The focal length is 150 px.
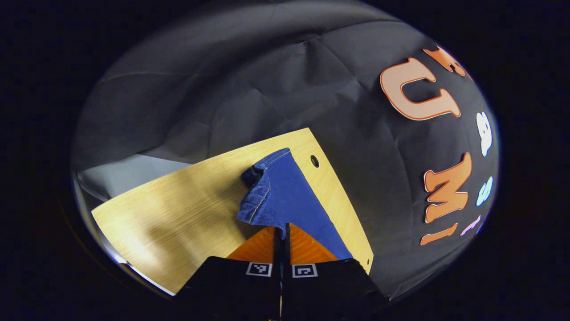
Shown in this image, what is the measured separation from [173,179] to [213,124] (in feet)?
1.925

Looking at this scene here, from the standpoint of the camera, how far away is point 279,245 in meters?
0.090

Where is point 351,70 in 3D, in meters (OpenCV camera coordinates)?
(0.275, -0.432, 0.421)

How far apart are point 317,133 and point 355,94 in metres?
0.283

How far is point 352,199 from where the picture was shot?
2.324 feet

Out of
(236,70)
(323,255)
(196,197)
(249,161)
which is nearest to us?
(323,255)

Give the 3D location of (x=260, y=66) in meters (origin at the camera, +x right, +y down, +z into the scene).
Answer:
(-0.103, -0.463, 0.466)

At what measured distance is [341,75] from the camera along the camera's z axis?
456mm

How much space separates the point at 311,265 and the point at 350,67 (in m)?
0.670

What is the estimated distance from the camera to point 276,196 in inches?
12.49

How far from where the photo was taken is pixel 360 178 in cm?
63.8

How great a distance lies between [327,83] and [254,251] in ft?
2.190

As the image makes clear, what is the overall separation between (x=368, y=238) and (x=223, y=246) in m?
0.876

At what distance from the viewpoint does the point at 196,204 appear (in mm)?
186

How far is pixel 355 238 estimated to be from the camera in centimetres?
56.4

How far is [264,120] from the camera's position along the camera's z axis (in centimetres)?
68.2

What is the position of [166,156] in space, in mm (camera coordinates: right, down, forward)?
(-780, -52, 705)

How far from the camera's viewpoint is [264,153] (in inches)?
14.41

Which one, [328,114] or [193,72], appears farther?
[328,114]

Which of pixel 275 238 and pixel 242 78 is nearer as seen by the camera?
pixel 275 238

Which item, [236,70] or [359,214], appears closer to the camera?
[236,70]

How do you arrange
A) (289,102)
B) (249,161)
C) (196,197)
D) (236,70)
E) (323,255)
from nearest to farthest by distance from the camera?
(323,255) → (196,197) → (249,161) → (236,70) → (289,102)

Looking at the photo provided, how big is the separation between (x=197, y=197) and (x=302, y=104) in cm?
61.1
